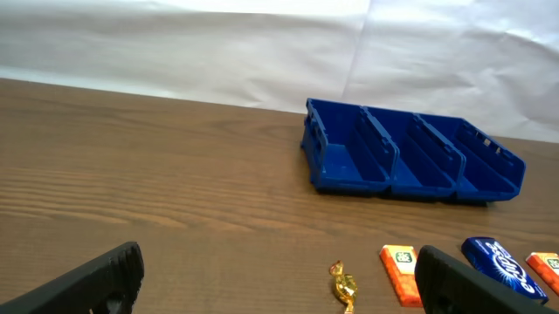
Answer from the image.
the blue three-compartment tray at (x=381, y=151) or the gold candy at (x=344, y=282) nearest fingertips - The gold candy.
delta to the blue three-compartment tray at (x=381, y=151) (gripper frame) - 14.3 cm right, 9.5 cm down, 29.6 cm forward.
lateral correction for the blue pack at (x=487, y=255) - Right.
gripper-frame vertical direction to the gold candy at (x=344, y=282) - Down.
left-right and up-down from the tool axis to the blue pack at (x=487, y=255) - 23.1 cm right, 16.0 cm down.
